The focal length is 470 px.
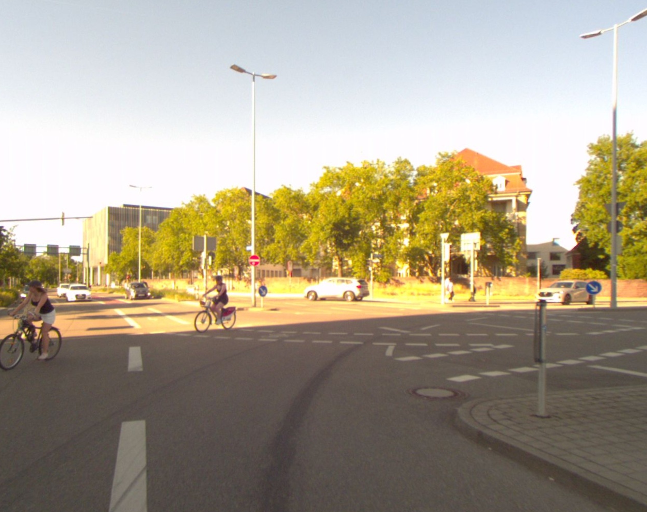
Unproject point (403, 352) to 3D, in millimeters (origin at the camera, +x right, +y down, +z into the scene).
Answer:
(1673, 2137, 10619)

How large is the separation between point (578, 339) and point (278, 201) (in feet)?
213

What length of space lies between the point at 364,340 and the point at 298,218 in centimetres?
6248

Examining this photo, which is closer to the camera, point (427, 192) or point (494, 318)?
point (494, 318)

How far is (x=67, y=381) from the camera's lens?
7.29 meters

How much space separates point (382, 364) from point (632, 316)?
47.6ft

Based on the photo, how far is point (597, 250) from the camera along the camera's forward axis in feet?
287

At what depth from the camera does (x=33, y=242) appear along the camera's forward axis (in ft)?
216

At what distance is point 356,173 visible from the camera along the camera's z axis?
6609 cm

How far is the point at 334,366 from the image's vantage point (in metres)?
8.84

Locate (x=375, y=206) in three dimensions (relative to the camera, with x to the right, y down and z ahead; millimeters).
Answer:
(6397, -6431, 65196)

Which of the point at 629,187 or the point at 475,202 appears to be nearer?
the point at 475,202

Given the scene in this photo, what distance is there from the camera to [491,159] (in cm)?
8088

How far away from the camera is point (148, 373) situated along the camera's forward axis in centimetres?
809

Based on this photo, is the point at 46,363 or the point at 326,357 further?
the point at 326,357

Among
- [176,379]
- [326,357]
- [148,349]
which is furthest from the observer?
[148,349]

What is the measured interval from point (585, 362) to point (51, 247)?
74.7 m

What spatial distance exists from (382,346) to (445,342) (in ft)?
5.70

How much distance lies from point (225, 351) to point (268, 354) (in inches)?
46.6

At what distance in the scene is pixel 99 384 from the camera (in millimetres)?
7083

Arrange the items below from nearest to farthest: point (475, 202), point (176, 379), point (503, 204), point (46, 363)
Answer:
1. point (176, 379)
2. point (46, 363)
3. point (475, 202)
4. point (503, 204)

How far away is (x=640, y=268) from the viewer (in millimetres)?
64443

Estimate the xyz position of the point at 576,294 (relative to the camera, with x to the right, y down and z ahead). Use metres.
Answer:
(16.21, 2.65, 33.85)
